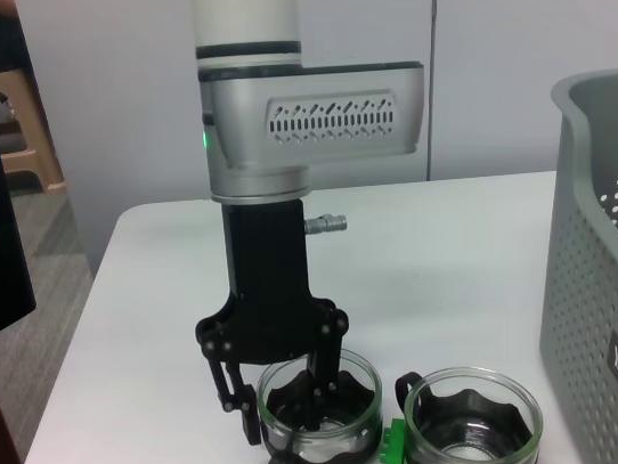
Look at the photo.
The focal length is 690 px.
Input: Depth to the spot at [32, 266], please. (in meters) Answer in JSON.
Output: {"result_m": 1.99}
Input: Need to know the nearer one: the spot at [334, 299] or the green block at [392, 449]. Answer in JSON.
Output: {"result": "green block at [392, 449]"}
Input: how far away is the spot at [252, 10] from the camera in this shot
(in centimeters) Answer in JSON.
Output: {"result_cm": 31}
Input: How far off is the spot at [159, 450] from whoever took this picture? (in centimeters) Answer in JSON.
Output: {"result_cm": 44}
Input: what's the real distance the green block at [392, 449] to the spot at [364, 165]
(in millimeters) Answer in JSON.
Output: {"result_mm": 383}
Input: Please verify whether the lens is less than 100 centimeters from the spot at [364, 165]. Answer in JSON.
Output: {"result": true}
